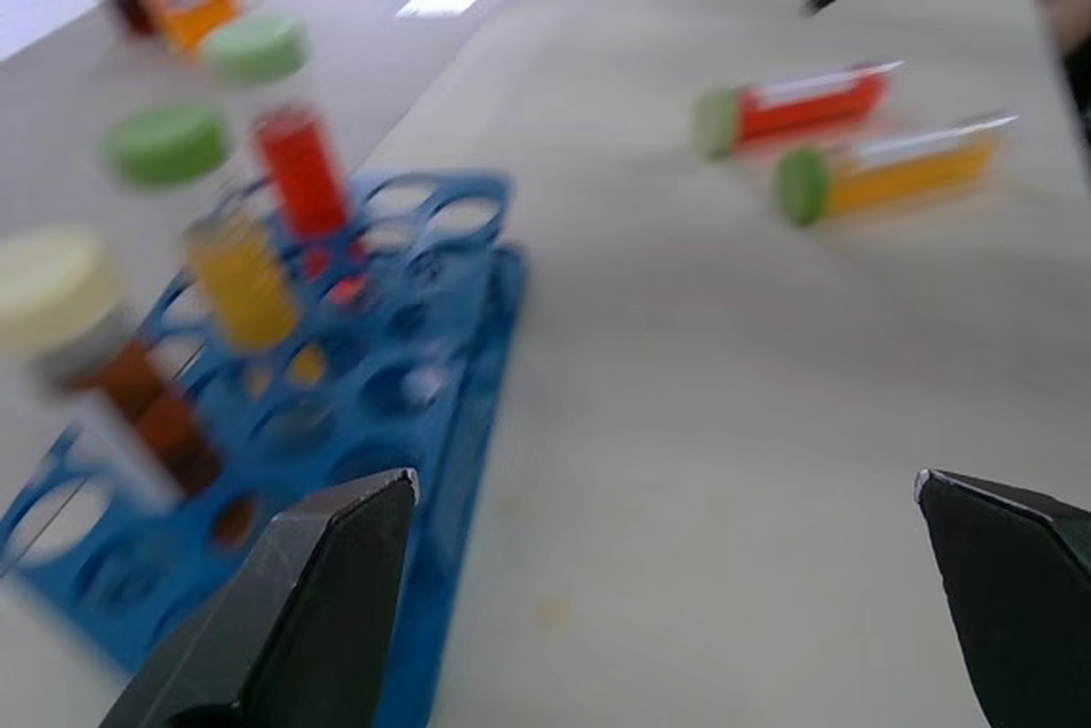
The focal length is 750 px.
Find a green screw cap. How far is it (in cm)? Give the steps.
Pixel: (804, 179)
Edge pixels: (803, 149), (803, 225)
Size in the image = 225 - 149 = 76 px
Actual size ~ 3.5 cm
Distance = focal length * actual size / size in the image = 750 * 3.5 / 76 = 34.5 cm
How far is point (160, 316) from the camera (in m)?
0.292
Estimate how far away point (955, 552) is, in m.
0.094
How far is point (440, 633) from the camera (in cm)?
23.2
